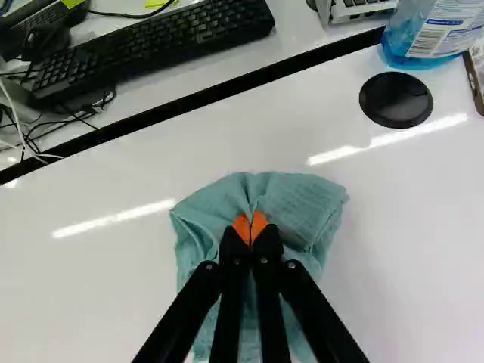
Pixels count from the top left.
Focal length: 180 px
Q1. How wide do my fingers need to spread to hold the black disc seen at column 395, row 98 (cm)? Roughly is fine. Spell it out.
A1. nine centimetres

Q2. I need to know which is nearer the camera, the black disc seen at column 395, row 98 or the green towel seen at column 303, row 203.
A2. the green towel

Q3. How far into the scene is the keyboard seen at column 209, row 26, counting from the camera (cm)? Roughly is fine. Spell it out.
A3. twenty-eight centimetres

